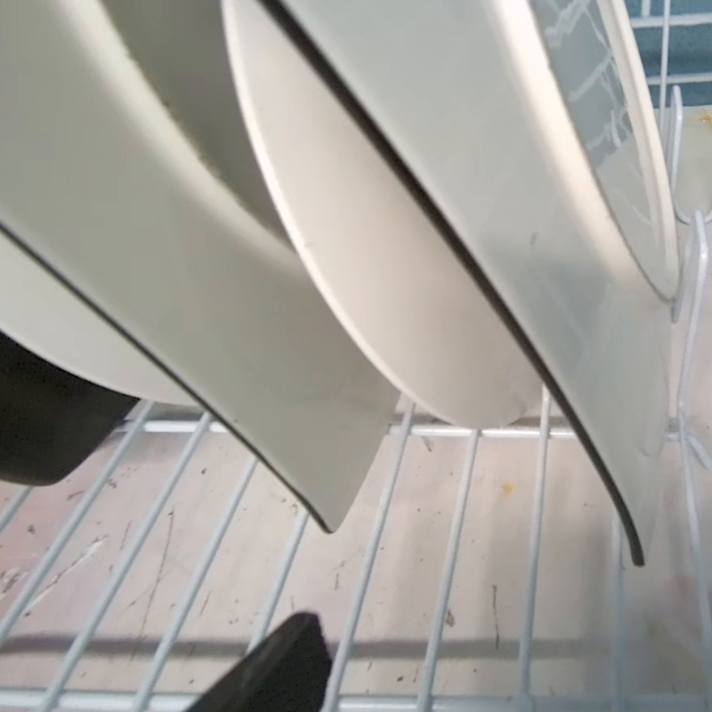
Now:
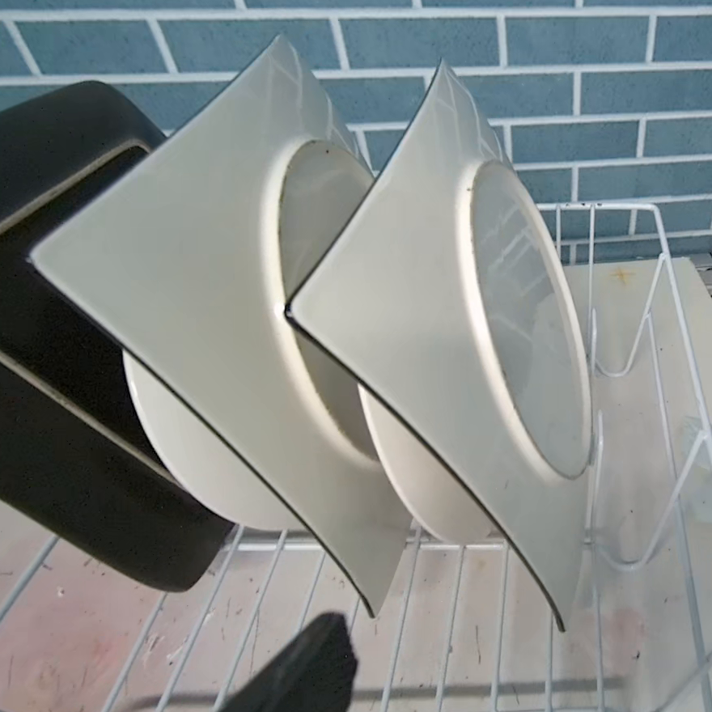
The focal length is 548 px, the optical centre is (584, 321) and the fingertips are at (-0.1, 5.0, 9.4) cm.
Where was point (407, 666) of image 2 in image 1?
[388, 608]
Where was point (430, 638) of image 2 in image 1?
[422, 570]
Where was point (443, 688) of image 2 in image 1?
[442, 642]
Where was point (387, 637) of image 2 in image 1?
[353, 562]
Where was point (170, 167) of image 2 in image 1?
out of view
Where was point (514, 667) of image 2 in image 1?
[560, 621]
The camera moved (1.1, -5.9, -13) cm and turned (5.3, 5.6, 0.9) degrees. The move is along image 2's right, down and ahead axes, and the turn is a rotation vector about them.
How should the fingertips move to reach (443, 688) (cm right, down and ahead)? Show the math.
Match in image 1: (442, 642)
Lens distortion: small, but non-square pixels can throw off triangulation
Depth by eye ≈ 27.7 cm
Right of the camera ≈ -7.2 cm
Down from the camera ≈ 17.3 cm
From the fingertips = (right, down, depth) - fingertips = (-7.2, 17.3, 27.7) - (-0.1, 5.0, 9.4) = (-7.1, 12.3, 18.3) cm
Is that point where the fingertips would close? no
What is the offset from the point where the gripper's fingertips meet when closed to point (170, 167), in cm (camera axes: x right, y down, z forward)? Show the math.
Match in image 1: out of view, so can't triangulate
Depth by eye ≈ 18.8 cm
Right of the camera ≈ -14.3 cm
Down from the camera ≈ -5.0 cm
From the fingertips = (right, down, depth) - fingertips = (-14.3, -5.0, 18.8) - (-0.1, 5.0, 9.4) = (-14.2, -10.0, 9.4) cm
Is that point where the fingertips would close? no
